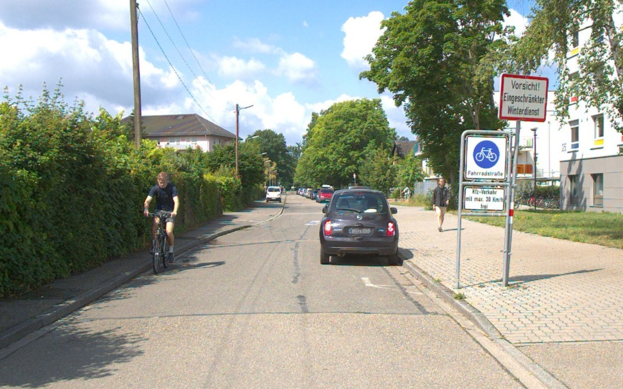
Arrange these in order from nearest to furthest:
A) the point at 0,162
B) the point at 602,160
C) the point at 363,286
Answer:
1. the point at 0,162
2. the point at 363,286
3. the point at 602,160

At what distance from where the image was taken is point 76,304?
370 inches

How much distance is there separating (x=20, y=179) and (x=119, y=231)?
19.5ft

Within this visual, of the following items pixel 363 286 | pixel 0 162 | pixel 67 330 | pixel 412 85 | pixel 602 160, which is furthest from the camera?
pixel 602 160

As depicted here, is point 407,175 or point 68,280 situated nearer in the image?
point 68,280

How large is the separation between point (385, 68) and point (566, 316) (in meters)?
33.9

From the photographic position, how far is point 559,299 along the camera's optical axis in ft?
28.3

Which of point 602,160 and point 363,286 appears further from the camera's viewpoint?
point 602,160

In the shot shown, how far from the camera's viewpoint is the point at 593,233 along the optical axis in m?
18.7

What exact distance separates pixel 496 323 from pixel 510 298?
1.51 m

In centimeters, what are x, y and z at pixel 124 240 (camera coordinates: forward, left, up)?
(1635, 429, -101)

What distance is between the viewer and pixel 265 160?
61.1 meters

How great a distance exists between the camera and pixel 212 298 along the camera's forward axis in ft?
32.6

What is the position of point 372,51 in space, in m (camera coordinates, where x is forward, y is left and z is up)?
(40.53, -3.46, 7.81)

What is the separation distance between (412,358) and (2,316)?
4.98 metres

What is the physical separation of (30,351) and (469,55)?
3183 cm

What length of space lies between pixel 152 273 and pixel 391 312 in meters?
6.33

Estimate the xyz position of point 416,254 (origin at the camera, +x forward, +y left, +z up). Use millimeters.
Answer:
(15370, -2296, -1244)

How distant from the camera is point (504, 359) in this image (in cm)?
643

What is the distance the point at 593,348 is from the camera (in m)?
6.64

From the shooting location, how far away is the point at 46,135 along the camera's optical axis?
1184 cm

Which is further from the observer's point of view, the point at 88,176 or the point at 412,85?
the point at 412,85

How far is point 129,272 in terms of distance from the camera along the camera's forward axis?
1296 centimetres
